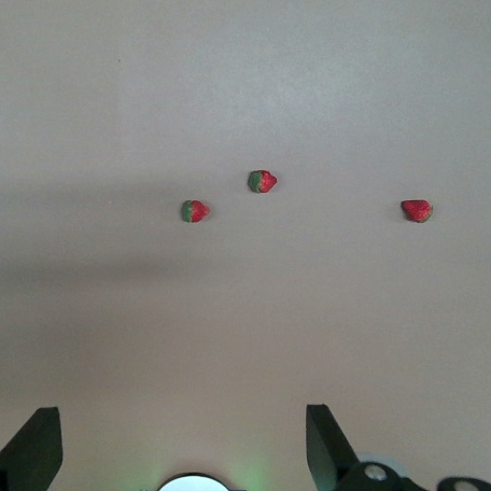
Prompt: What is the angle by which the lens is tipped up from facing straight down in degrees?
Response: 16 deg

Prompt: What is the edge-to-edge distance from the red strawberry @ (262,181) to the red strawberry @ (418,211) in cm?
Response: 18.6 centimetres

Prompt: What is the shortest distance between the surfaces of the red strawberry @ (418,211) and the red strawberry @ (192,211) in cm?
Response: 27.4 centimetres

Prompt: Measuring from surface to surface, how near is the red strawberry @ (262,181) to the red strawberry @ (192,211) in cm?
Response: 6.4 centimetres

